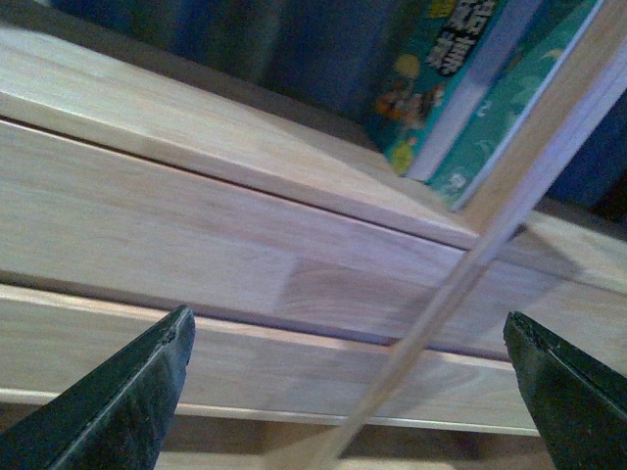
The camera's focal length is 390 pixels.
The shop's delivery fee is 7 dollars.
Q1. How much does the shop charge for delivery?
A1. The shop charges 7 dollars for delivery.

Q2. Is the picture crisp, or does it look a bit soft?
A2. It looks rather soft and blurry, especially toward the back.

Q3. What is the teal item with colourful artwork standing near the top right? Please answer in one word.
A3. Box

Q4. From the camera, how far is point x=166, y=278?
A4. About 34.5 cm

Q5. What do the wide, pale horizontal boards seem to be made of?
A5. They seem to be made of light-coloured wood.

